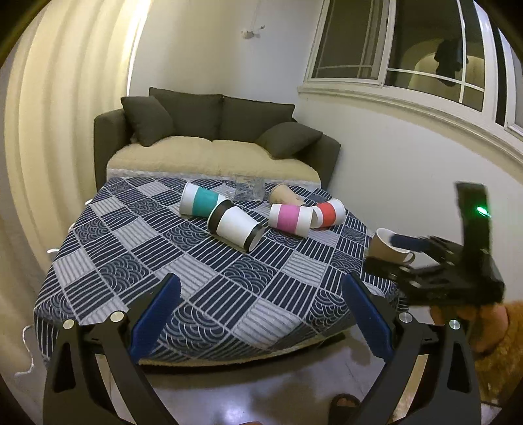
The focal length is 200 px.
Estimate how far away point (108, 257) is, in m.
0.27
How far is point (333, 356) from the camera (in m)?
0.58
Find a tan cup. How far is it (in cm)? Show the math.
Position in the image: (283, 195)
Opposite edges: (270, 193), (299, 195)
Apparent span = sqrt((299 - 270)^2 + (195 - 193)^2) = 29 px
True span ≈ 7.4 cm
Distance = focal length * true span / apparent span = 200 * 7.4 / 29 = 51.0 cm
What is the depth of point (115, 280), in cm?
23.9
